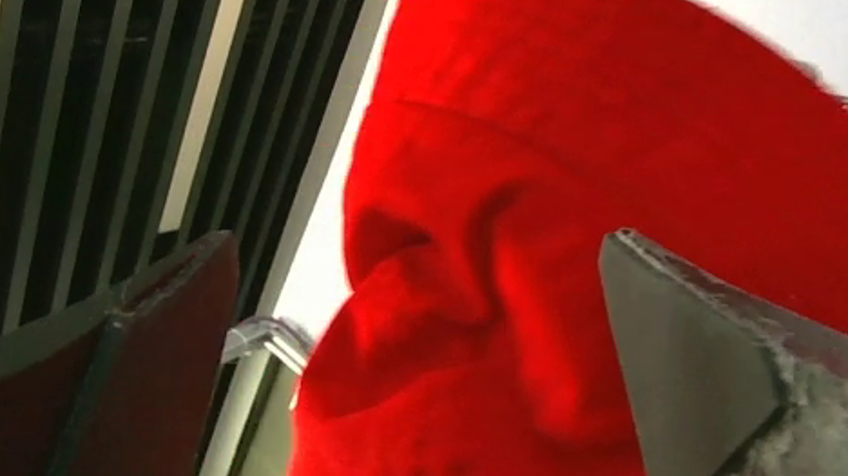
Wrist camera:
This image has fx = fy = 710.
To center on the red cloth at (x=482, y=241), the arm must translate right.
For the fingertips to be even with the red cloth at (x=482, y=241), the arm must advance 1.6 centimetres.
